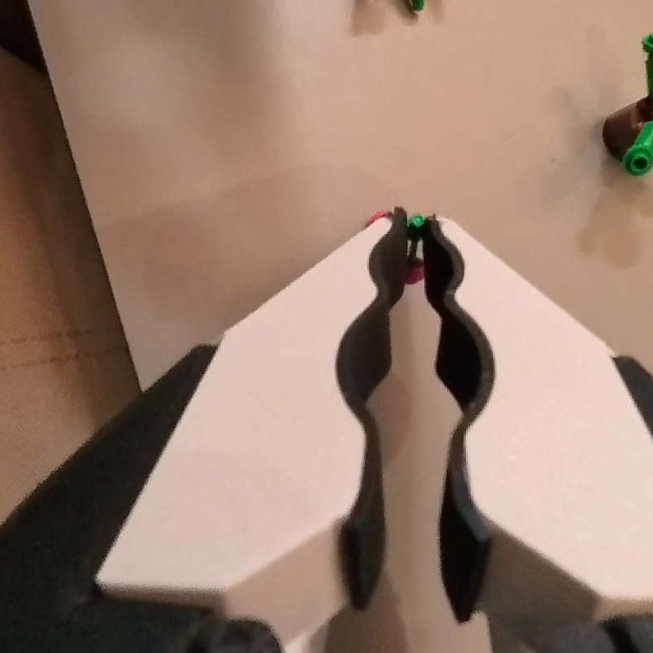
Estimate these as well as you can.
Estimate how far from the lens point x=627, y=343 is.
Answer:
182 millimeters
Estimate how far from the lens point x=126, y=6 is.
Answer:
152 millimeters
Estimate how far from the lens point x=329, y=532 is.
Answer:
71 millimeters
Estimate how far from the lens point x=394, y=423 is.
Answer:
164 millimeters
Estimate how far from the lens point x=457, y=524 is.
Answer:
74 millimeters
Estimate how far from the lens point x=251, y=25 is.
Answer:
158 millimeters
